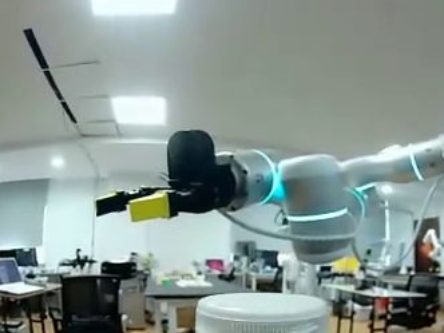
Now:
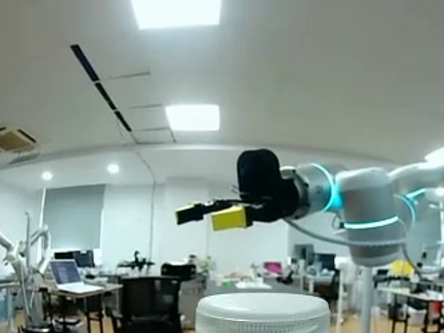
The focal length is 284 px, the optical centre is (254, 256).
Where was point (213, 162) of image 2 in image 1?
[156, 157]
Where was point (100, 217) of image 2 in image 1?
[43, 213]
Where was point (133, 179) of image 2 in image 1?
[76, 174]
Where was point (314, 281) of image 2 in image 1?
[257, 278]
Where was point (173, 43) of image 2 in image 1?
[125, 31]
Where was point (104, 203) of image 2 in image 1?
[48, 199]
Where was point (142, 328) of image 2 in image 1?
[83, 329]
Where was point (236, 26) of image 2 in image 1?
[190, 16]
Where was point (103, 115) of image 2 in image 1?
[50, 106]
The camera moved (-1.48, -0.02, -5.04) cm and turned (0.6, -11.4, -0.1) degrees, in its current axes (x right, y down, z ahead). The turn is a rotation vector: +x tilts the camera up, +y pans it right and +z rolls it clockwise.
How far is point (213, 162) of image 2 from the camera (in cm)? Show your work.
Match in image 1: (156, 157)
Lens distortion: too large to triangulate
Depth by eye: about 344.6 cm
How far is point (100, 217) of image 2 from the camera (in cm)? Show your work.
Match in image 1: (43, 213)
Lens distortion: too large to triangulate
Depth by eye: about 382.3 cm
